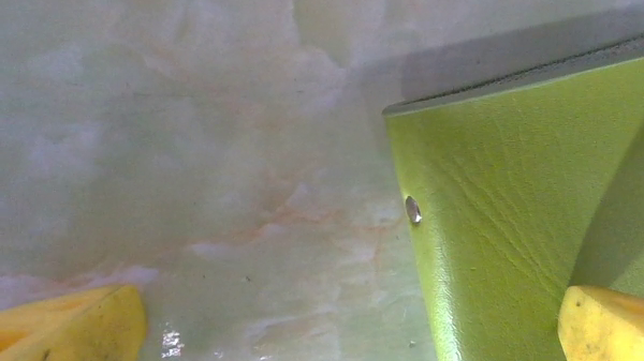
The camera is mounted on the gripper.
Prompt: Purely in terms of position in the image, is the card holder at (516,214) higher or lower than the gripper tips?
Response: Higher

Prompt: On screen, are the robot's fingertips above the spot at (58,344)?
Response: Yes

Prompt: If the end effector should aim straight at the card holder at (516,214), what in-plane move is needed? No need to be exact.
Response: Right by 3 cm and up by 2 cm

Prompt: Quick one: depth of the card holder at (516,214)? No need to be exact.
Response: 9 cm

